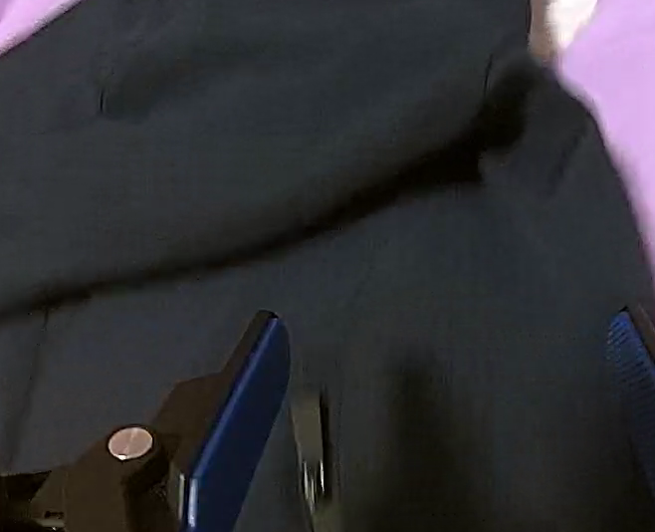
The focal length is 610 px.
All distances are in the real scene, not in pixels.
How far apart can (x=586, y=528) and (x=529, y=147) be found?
0.126m

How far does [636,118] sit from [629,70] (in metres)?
0.024

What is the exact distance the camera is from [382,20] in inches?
8.77

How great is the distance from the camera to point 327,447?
183 mm

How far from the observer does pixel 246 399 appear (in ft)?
0.328

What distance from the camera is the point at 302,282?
0.214m

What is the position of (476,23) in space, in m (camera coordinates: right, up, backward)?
(0.052, 0.086, -0.202)

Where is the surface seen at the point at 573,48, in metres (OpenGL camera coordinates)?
(0.095, 0.084, -0.215)

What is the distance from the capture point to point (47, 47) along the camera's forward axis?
44.0cm

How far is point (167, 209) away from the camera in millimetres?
241

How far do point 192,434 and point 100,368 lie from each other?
174 mm

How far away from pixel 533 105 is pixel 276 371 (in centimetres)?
13.9

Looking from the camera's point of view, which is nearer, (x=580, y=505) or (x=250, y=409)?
(x=250, y=409)

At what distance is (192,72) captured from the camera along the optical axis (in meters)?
0.267

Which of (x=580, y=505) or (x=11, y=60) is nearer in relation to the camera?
(x=580, y=505)

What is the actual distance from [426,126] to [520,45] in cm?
4.4

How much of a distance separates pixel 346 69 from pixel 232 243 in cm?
7.8

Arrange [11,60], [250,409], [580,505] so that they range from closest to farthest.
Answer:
1. [250,409]
2. [580,505]
3. [11,60]

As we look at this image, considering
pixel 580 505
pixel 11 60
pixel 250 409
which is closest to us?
pixel 250 409

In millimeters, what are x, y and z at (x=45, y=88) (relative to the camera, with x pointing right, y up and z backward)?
(-206, 115, -393)

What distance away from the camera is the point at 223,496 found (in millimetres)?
86

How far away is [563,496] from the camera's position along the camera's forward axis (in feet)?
0.497

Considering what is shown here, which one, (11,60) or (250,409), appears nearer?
(250,409)
